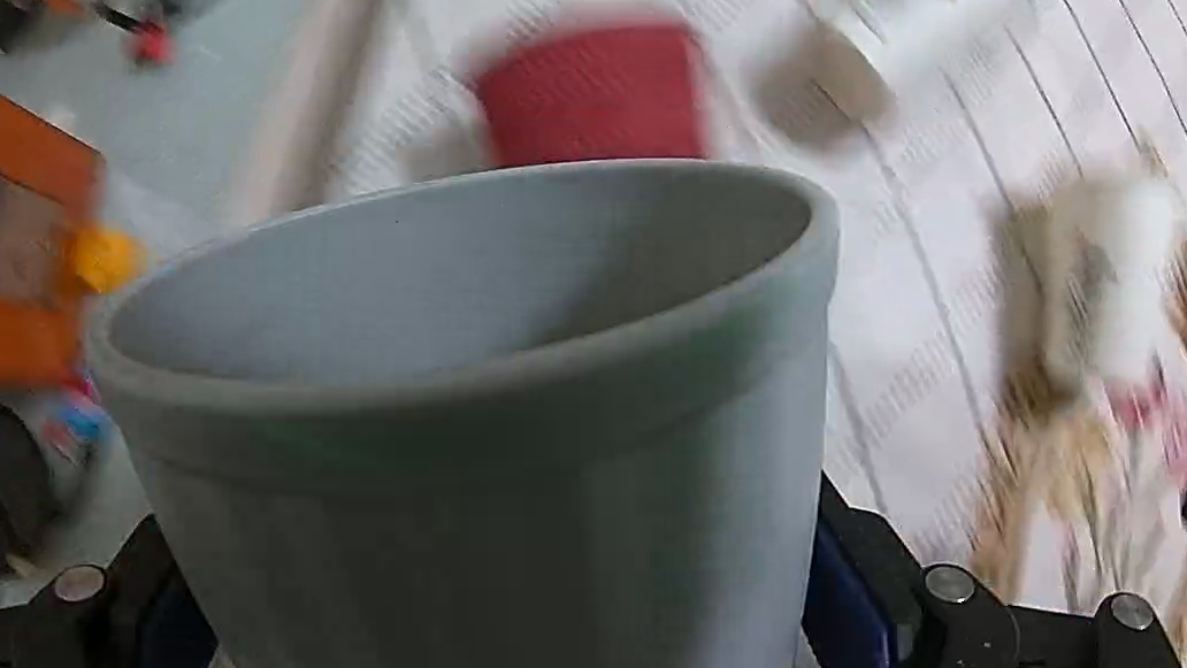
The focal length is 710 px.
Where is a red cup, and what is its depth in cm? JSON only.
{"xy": [594, 93], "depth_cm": 20.2}
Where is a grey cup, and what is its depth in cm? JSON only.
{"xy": [484, 501], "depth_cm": 5.3}
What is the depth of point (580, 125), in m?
0.201
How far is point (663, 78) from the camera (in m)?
0.211
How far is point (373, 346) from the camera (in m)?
0.124
